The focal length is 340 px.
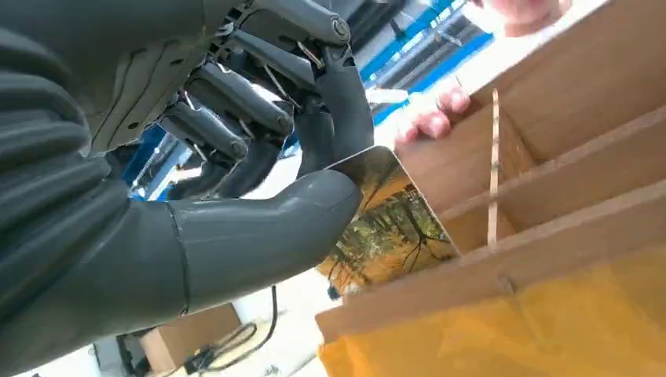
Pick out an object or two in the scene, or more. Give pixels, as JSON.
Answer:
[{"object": "picture card", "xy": [389, 232]}]

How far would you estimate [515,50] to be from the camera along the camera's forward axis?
0.671m
